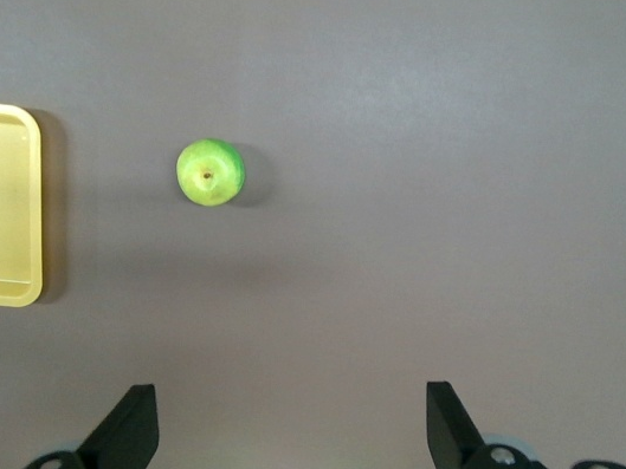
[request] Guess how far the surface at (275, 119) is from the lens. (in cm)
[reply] 58.9 cm.
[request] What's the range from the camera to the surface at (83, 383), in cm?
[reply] 67.3 cm.
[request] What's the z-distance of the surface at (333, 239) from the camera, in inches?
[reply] 24.4 in.
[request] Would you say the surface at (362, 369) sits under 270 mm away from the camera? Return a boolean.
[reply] False
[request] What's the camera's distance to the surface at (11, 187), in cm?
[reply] 61.0 cm.
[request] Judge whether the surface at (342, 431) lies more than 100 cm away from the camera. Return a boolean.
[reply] False
